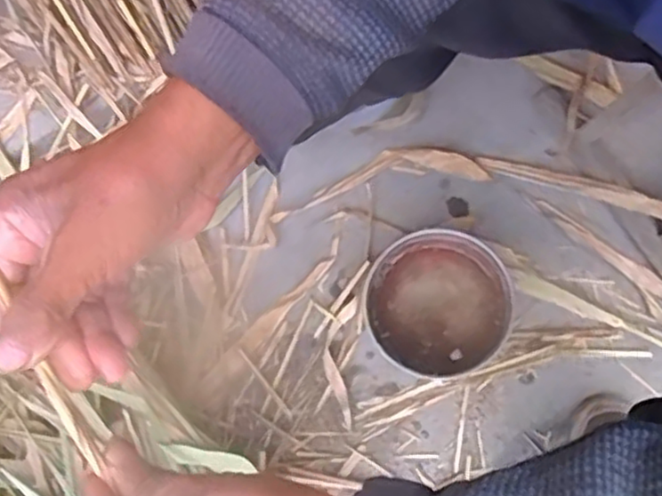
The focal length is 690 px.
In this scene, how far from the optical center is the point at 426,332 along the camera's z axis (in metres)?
0.792

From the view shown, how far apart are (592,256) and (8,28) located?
75.9 cm

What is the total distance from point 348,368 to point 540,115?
38.6cm

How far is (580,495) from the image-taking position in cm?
27.9

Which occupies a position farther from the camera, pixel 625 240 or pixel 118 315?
pixel 625 240

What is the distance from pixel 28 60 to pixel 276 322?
0.441 metres

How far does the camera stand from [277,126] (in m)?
0.326

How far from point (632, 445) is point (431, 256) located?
1.690ft

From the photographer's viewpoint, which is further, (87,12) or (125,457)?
(87,12)

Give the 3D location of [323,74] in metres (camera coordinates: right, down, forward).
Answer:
(-0.003, -0.080, 0.318)

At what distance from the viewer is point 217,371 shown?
2.671ft

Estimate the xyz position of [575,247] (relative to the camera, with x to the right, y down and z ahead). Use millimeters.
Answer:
(289, -1, 822)

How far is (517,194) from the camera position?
83.8 centimetres

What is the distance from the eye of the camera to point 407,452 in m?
0.809

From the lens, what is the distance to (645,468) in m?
0.288

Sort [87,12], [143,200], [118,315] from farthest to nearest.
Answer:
[87,12]
[118,315]
[143,200]

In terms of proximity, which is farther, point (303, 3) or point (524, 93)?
point (524, 93)

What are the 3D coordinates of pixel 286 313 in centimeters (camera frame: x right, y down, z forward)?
(-5.4, 7.9, 83.7)

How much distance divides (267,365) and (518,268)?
317mm

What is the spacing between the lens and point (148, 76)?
82.7 cm

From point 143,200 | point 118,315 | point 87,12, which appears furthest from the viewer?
point 87,12

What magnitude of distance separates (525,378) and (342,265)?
0.252 meters

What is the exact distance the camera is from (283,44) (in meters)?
0.306
